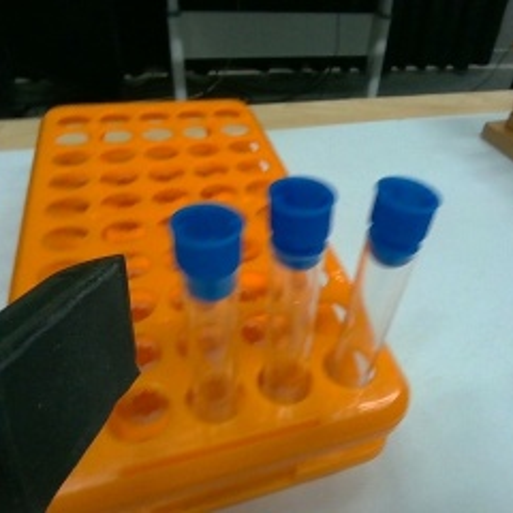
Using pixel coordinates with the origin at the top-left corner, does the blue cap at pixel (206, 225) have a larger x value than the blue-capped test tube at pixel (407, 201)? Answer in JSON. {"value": "no"}
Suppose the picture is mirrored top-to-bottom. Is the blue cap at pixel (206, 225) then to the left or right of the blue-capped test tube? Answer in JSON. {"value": "left"}
